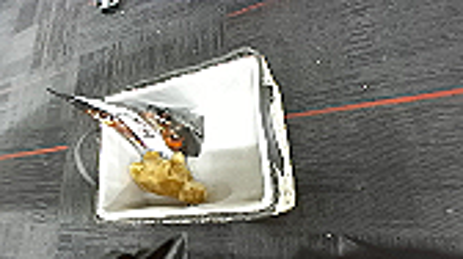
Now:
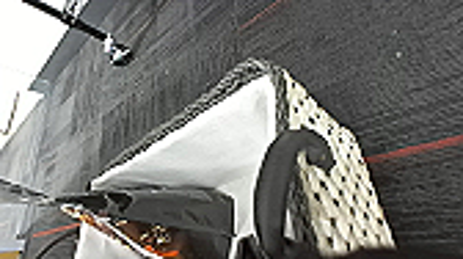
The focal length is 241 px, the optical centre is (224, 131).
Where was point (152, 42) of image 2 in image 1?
[144, 0]
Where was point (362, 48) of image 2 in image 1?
[301, 52]
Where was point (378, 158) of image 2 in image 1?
[297, 115]
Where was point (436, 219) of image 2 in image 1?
[315, 145]
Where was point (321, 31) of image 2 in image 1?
[281, 35]
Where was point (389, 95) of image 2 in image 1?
[309, 82]
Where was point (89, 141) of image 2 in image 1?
[60, 77]
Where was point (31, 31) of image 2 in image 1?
out of view
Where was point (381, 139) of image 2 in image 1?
[300, 105]
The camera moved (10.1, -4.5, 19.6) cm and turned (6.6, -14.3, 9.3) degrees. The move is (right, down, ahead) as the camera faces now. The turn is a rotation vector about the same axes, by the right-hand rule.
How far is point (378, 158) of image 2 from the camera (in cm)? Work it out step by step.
Match in image 1: (297, 115)
Lens distortion: small
With the camera's turn undone = (297, 115) rotated by (-6.6, 14.3, -9.3) degrees = (367, 124)
Parallax in y = 124 − 158 = -34 px
Pixels from centre = 124 − 131 = -7 px
Depth = (focal length × move down − pixels from centre × move ahead) ÷ parallax = (241 × (-4.5) − (-7) × 19.6) ÷ (-34) = (-1084.5 − (-137.2)) ÷ (-34) = -947.3 ÷ (-34) = 27.9 cm
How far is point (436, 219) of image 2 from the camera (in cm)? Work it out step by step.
Match in image 1: (315, 145)
Lens distortion: small
With the camera's turn undone = (315, 145) rotated by (-6.6, 14.3, -9.3) degrees = (398, 155)
Parallax in y = 155 − 219 = -64 px
Pixels from centre = 155 − 131 = 24 px
Depth = (focal length × move down − pixels from centre × move ahead) ÷ parallax = (241 × (-4.5) − 24 × 19.6) ÷ (-64) = (-1084.5 − 470.4) ÷ (-64) = -1554.9 ÷ (-64) = 24.3 cm
